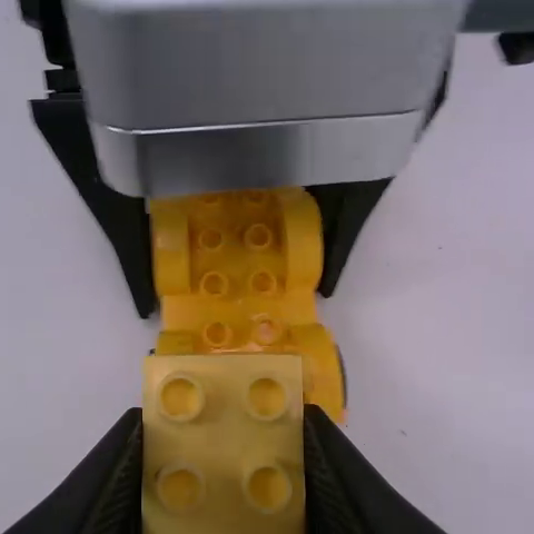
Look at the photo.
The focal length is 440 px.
**whats the distance gripper tips -> the block
In mm, please.**
roughly 7 millimetres

